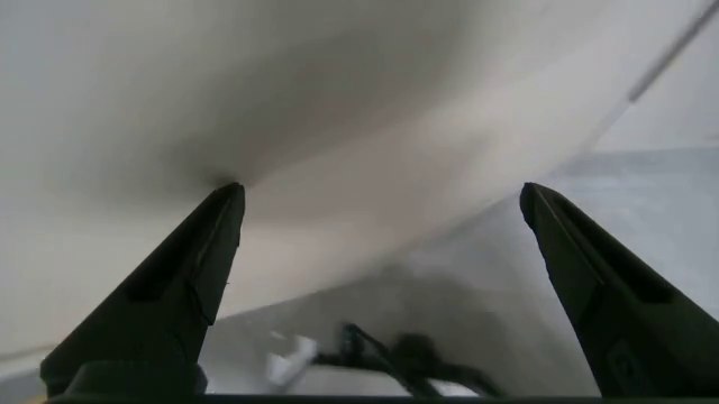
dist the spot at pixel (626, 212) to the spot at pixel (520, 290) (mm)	211
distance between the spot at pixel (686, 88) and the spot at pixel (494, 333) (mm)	483
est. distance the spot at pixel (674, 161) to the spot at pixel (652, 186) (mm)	51
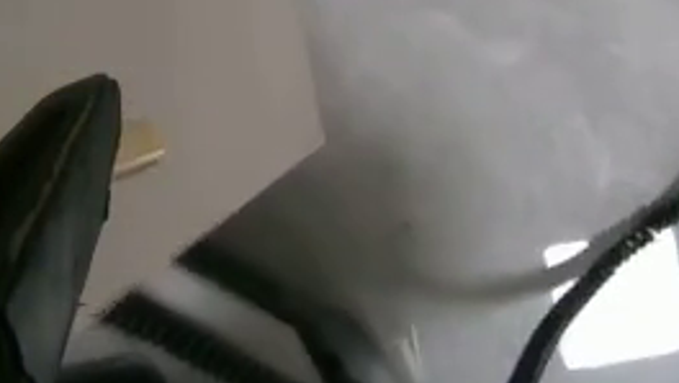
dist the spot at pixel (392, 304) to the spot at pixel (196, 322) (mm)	267
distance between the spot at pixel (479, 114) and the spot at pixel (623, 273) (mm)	189
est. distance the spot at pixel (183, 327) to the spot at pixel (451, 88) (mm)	331
